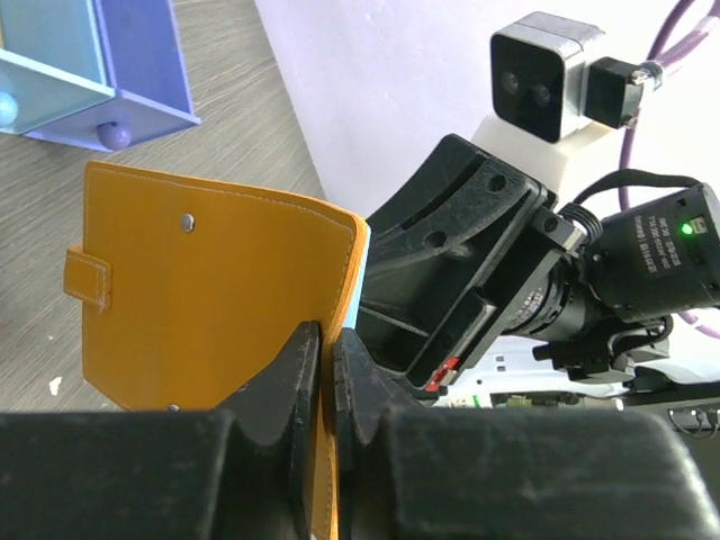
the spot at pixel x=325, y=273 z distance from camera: 5 inches.
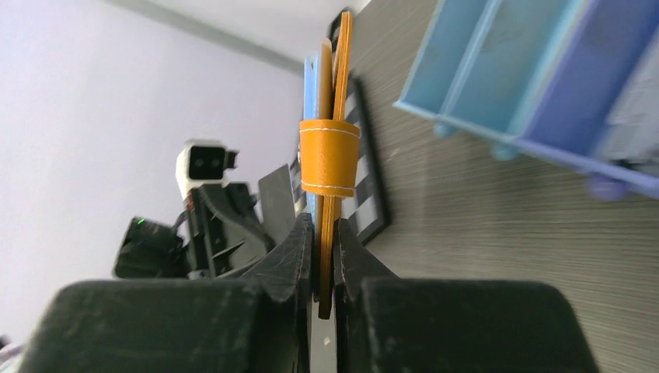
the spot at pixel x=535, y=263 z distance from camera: 10 inches.
